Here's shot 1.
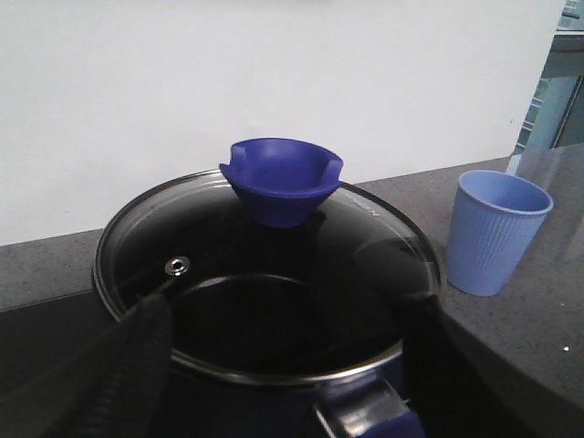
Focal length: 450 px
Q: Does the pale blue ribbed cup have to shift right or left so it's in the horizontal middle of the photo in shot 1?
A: left
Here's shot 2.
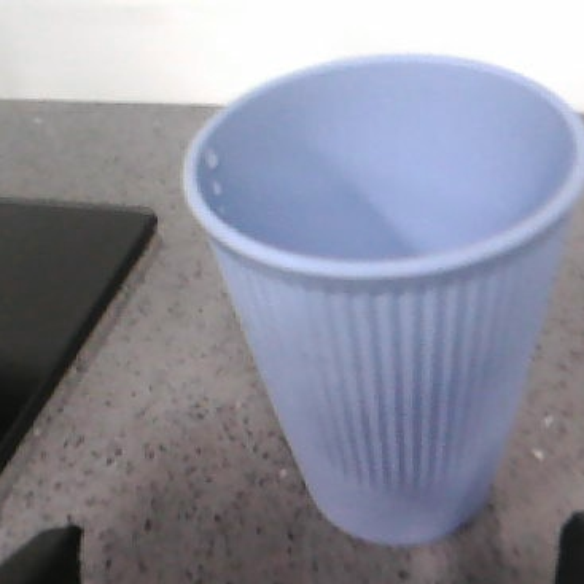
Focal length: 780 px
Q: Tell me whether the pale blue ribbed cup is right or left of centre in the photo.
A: right
